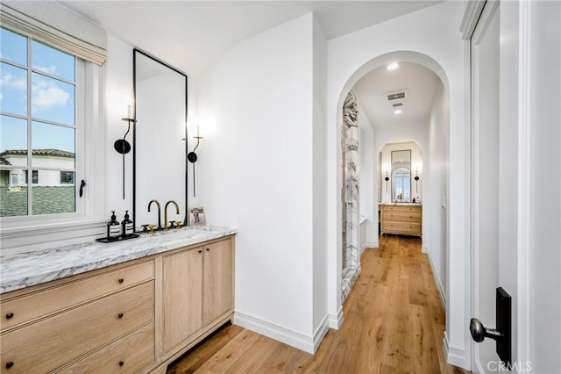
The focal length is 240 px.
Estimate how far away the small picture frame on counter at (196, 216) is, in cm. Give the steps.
Edges: (196, 207), (196, 225)
Physical size ≈ 19.7 cm
Size in pixels = 225 - 207 = 18 px
Depth = focal length × physical size / size in pixels = 240 × 19.7 / 18 = 262.7 cm
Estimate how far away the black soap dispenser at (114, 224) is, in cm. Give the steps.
Edges: (113, 210), (113, 238)
Physical size ≈ 21.0 cm
Size in pixels = 238 - 210 = 28 px
Depth = focal length × physical size / size in pixels = 240 × 21.0 / 28 = 180.0 cm
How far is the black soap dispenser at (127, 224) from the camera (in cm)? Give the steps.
Edges: (126, 210), (128, 237)
Physical size ≈ 21.5 cm
Size in pixels = √((128 - 126)² + (237 - 210)²) = 27 px
Depth = focal length × physical size / size in pixels = 240 × 21.5 / 27 = 191.1 cm
